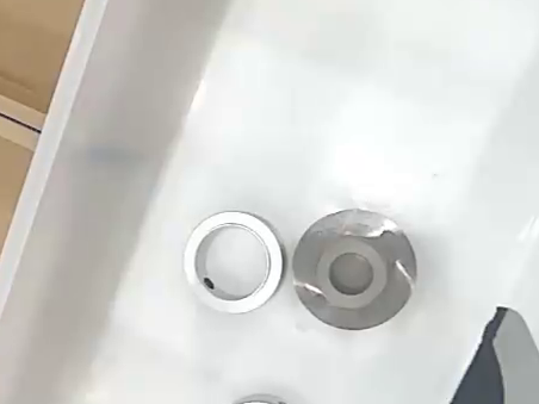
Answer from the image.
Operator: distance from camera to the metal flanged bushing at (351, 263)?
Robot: 25.1 centimetres
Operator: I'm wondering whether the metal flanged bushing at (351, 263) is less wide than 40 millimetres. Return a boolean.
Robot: false
